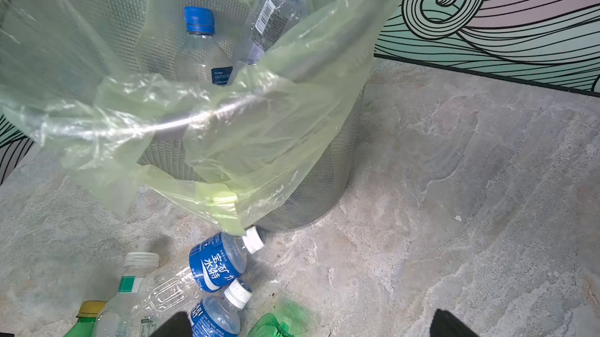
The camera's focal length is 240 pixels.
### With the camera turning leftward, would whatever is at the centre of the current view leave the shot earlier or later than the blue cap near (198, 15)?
Earlier

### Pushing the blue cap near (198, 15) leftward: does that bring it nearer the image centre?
No

